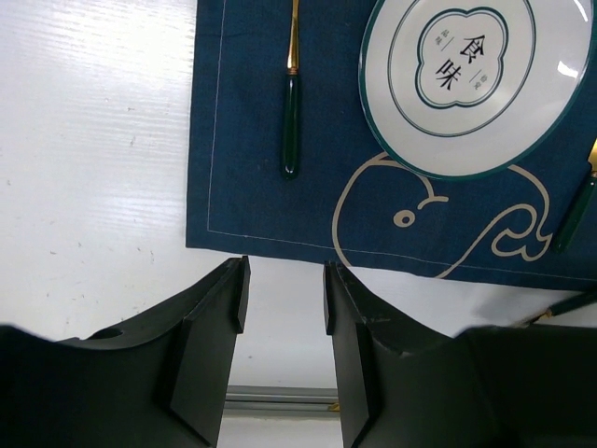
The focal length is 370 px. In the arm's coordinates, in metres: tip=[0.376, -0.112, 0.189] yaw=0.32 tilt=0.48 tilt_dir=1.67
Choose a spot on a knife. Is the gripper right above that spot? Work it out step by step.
Knife: at (291, 149)
Going straight down, the gripper lands at: (270, 164)
Offset right in the image ≈ 0.018 m
Offset up in the image ≈ 0.013 m
Image right, in the arm's axes = (cos(yaw), sin(yaw)) = (cos(0.32), sin(0.32)) = (0.949, 0.315)
Image up, in the arm's axes = (-sin(yaw), cos(yaw)) = (-0.315, 0.949)
Move = offset right * image right + offset up * image up = 0.018 * (0.949, 0.315) + 0.013 * (-0.315, 0.949) = (0.013, 0.018) m
Goal = tip + move = (0.376, -0.112) + (0.013, 0.018) = (0.389, -0.094) m
Distance to move = sqrt(0.013^2 + 0.018^2) = 0.022 m
Lined up (within 0.02 m)? 0.022 >= 0.02, so no
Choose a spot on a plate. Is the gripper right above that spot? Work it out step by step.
Plate: at (467, 81)
Going straight down, the gripper lands at: (270, 164)
Offset right in the image ≈ 0.159 m
Offset up in the image ≈ 0.065 m
Image right, in the arm's axes = (cos(yaw), sin(yaw)) = (cos(0.32), sin(0.32)) = (0.949, 0.315)
Image up, in the arm's axes = (-sin(yaw), cos(yaw)) = (-0.315, 0.949)
Move = offset right * image right + offset up * image up = 0.159 * (0.949, 0.315) + 0.065 * (-0.315, 0.949) = (0.130, 0.112) m
Goal = tip + move = (0.376, -0.112) + (0.130, 0.112) = (0.506, 0.000) m
Distance to move = sqrt(0.130^2 + 0.112^2) = 0.172 m
Lined up (within 0.02 m)? 0.172 >= 0.02, so no
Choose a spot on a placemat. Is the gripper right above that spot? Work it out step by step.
Placemat: at (355, 209)
Going straight down, the gripper lands at: (270, 164)
Offset right in the image ≈ 0.076 m
Offset up in the image ≈ -0.043 m
Image right, in the arm's axes = (cos(yaw), sin(yaw)) = (cos(0.32), sin(0.32)) = (0.949, 0.315)
Image up, in the arm's axes = (-sin(yaw), cos(yaw)) = (-0.315, 0.949)
Move = offset right * image right + offset up * image up = 0.076 * (0.949, 0.315) + (-0.043) * (-0.315, 0.949) = (0.086, -0.017) m
Goal = tip + move = (0.376, -0.112) + (0.086, -0.017) = (0.462, -0.129) m
Distance to move = sqrt(0.086^2 + (-0.017)^2) = 0.088 m
Lined up (within 0.02 m)? 0.088 >= 0.02, so no
